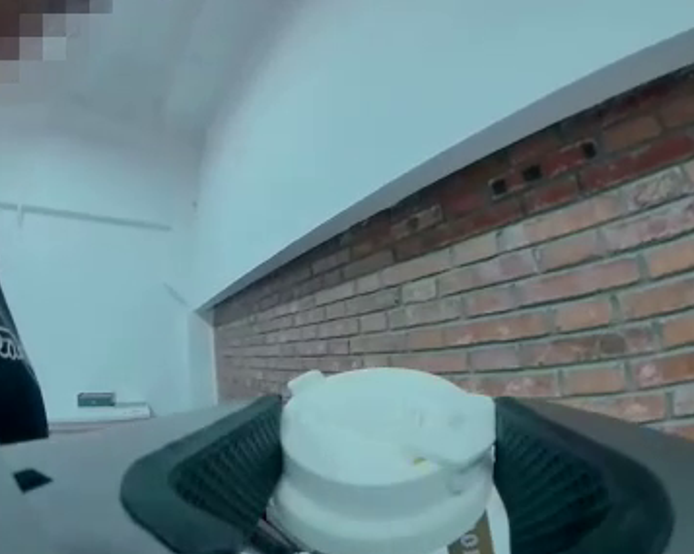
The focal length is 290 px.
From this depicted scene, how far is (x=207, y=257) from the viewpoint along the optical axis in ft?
6.372

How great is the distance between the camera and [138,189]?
7.280ft

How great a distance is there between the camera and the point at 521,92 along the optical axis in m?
0.366

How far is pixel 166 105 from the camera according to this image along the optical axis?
2.244m

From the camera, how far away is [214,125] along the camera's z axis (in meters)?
2.374

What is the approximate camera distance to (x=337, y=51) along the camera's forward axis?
2.706 ft

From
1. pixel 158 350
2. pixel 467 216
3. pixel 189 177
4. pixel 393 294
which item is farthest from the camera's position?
pixel 189 177

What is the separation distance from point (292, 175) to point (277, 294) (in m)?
0.581

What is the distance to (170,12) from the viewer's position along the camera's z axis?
4.646ft

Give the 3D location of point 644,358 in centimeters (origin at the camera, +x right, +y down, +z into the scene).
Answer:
(46.3, 14.6, 32.1)

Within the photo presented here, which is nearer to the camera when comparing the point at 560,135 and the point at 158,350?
the point at 560,135

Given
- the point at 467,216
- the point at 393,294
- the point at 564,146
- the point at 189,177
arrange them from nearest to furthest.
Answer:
the point at 564,146 → the point at 467,216 → the point at 393,294 → the point at 189,177

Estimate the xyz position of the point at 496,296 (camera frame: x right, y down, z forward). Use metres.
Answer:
(0.300, 0.044, 0.543)

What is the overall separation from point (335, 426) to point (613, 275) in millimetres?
520

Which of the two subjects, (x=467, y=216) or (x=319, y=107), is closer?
(x=467, y=216)

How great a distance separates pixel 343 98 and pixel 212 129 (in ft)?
7.300

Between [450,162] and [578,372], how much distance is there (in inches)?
18.45

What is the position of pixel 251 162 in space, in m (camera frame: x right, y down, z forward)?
(-0.482, -0.556, 1.367)

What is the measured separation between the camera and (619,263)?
0.359 metres

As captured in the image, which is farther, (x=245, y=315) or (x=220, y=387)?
(x=220, y=387)

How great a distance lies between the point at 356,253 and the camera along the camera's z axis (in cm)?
90.5

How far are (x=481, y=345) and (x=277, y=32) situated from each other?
1915 millimetres

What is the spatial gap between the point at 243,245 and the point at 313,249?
1.346ft
